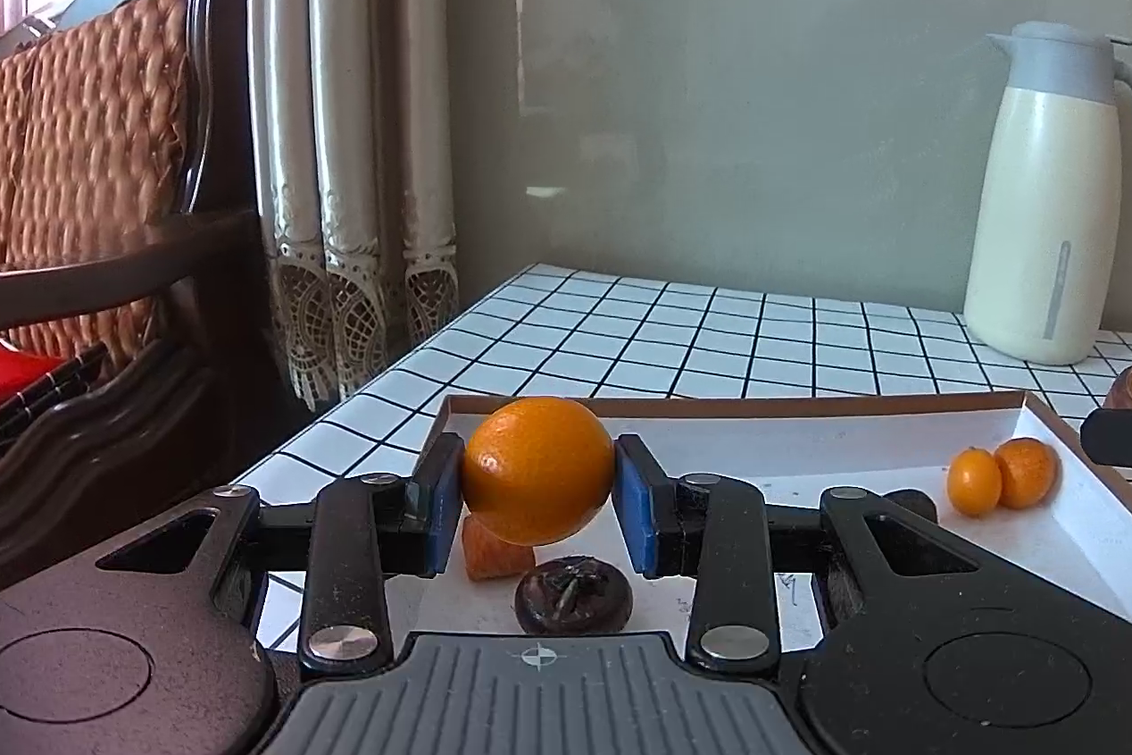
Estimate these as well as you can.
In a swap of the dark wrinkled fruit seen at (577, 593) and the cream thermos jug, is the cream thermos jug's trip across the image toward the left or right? left
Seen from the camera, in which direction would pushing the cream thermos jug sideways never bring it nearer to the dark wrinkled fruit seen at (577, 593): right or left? right
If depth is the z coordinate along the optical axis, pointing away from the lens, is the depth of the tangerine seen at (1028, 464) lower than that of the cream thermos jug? yes
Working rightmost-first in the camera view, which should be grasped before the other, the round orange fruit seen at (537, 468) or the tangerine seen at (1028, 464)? the tangerine
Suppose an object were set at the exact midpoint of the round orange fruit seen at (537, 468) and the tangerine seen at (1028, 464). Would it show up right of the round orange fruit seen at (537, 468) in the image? yes
